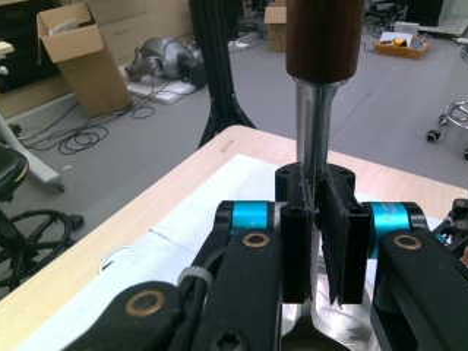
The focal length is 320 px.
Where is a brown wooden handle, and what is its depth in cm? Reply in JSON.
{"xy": [325, 21], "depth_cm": 7.7}
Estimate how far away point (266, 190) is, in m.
0.469
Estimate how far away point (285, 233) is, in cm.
8.0
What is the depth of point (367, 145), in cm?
164.4
